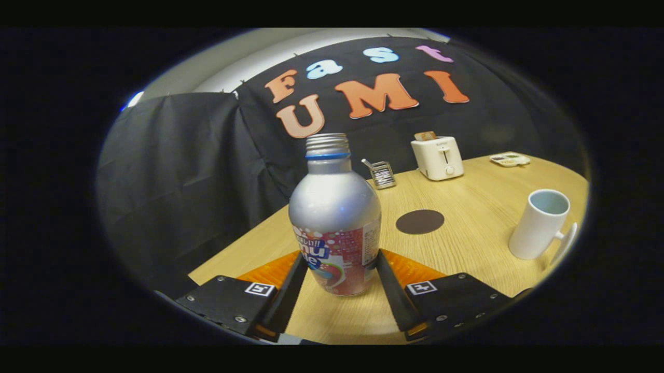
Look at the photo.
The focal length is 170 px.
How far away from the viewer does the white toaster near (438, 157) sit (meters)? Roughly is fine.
Its depth is about 0.44 m.

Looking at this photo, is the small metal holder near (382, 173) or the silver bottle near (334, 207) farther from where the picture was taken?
I think the small metal holder.

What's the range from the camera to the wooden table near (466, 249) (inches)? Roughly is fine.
The camera is 7 in from the wooden table near (466, 249).

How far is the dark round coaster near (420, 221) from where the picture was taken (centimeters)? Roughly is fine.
Estimated at 29 cm.

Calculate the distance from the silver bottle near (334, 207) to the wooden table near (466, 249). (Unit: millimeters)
They're about 218 mm apart.

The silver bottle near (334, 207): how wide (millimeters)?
Somewhere near 62 mm.

